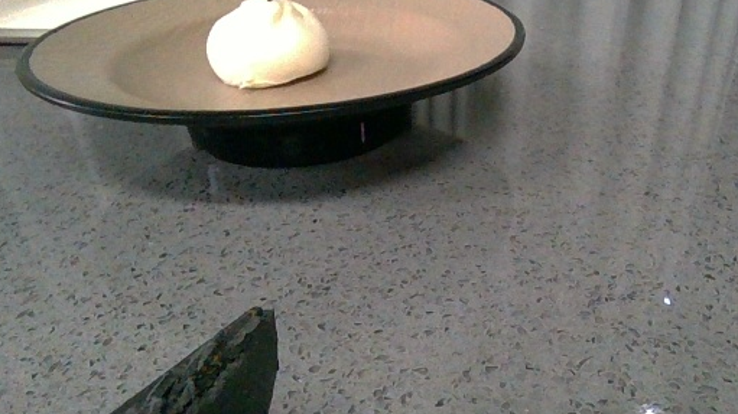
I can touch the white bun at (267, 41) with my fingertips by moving 93 mm to the left, 0 mm up and 187 mm forward.
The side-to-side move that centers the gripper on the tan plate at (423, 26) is 25 mm to the left.
